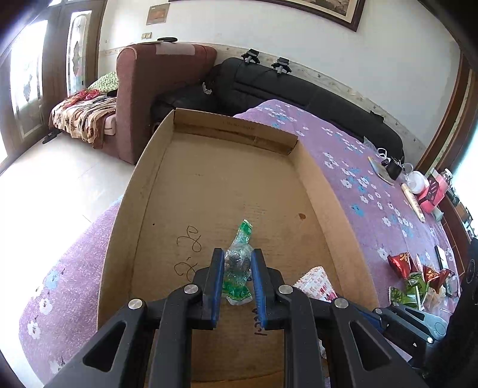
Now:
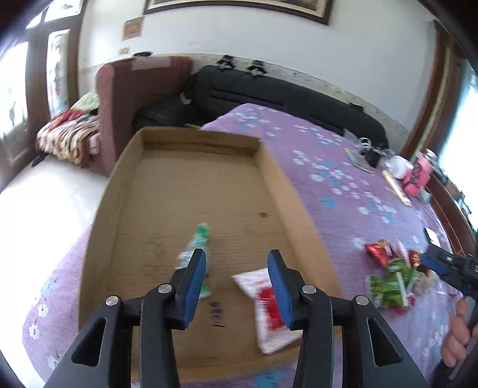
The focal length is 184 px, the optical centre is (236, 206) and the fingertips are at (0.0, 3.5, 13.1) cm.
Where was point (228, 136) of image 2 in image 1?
[265, 128]
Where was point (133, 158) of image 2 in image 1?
[163, 140]
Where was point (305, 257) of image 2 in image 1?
[341, 263]
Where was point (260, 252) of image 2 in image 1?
[298, 256]
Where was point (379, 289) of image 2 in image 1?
[399, 301]
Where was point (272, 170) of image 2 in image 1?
[310, 170]
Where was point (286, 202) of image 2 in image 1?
[324, 206]
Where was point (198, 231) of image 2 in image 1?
[241, 228]
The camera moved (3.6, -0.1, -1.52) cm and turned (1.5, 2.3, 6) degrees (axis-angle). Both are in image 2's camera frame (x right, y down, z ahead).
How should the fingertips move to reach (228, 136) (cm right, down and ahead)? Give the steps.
Match in image 1: (265, 128)
Lens distortion: too large to triangulate
Depth ≈ 28.4 cm
Right of the camera ≈ -1.2 cm
Down from the camera ≈ -11.3 cm
Offset = (right, down, depth) - fingertips = (-1.2, -11.3, 28.4) - (0.0, 3.5, 13.1) = (-1.2, -14.8, 15.3) cm
If I closed now, would that point be between the fingertips? no
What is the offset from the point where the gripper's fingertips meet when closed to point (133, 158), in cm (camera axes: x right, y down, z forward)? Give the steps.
Match in image 1: (163, 140)
Lens distortion: too large to triangulate
Depth ≈ 21.5 cm
Right of the camera ≈ -13.9 cm
Down from the camera ≈ -6.5 cm
Offset = (right, down, depth) - fingertips = (-13.9, -6.5, 21.5) - (0.0, 3.5, 13.1) = (-13.9, -10.0, 8.4) cm
If I closed now, would that point be between the fingertips? no
